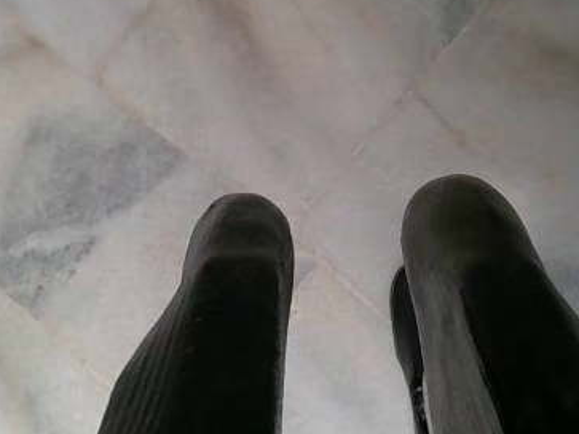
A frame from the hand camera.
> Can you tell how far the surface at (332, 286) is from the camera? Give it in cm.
66.8 centimetres
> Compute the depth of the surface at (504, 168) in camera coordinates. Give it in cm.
63.7 centimetres
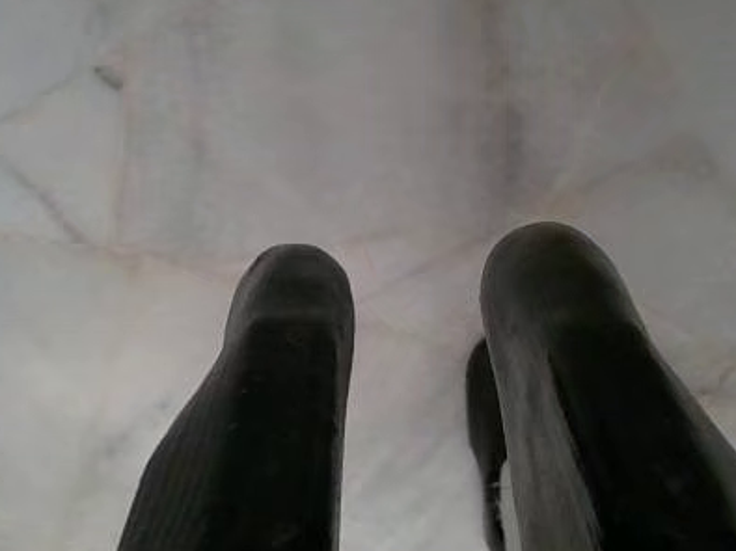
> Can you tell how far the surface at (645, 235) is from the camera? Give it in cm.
64.0 centimetres
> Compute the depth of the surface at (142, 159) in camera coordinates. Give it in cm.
69.6 centimetres
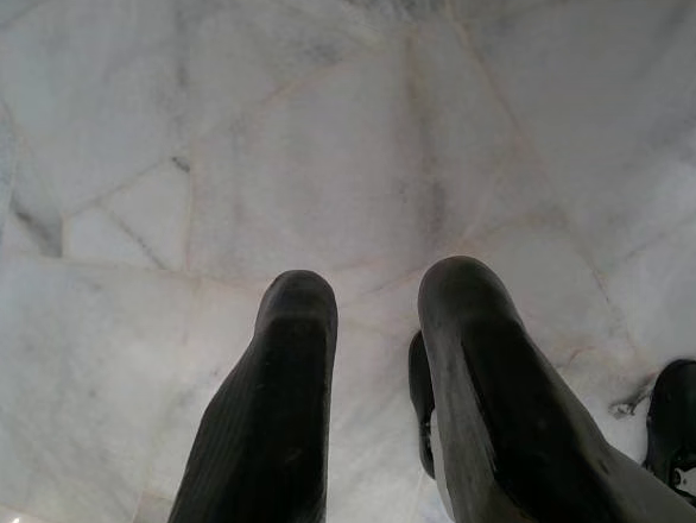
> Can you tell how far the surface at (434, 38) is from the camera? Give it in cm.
66.6 centimetres
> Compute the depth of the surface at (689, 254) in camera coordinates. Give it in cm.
62.1 centimetres
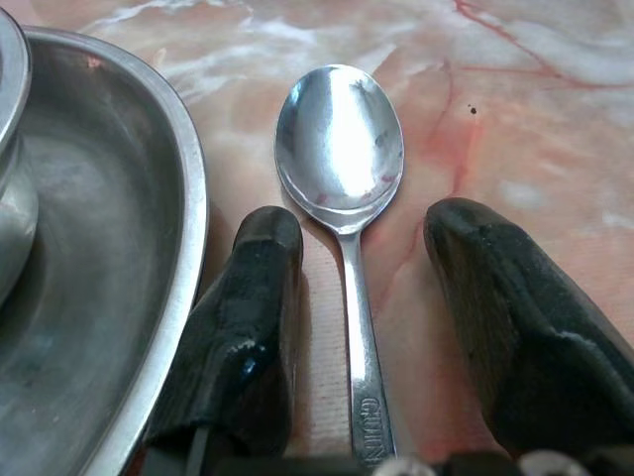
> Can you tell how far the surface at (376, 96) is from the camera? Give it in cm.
11.9 centimetres
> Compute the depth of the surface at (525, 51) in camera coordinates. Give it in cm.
16.3 centimetres
